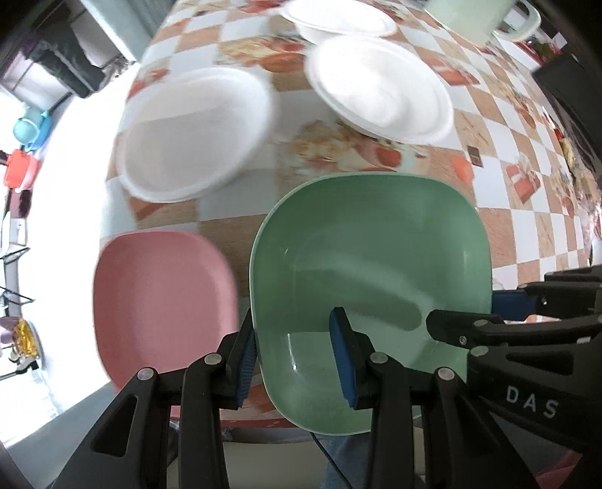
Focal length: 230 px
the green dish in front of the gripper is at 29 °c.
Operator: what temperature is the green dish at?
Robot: 29 °c
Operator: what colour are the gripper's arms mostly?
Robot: black
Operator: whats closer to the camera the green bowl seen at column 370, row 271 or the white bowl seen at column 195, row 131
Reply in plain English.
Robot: Measured from the camera, the closer of the green bowl seen at column 370, row 271 and the white bowl seen at column 195, row 131 is the green bowl.
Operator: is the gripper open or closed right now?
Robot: the gripper is open.
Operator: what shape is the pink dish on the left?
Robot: a square with rounded corners
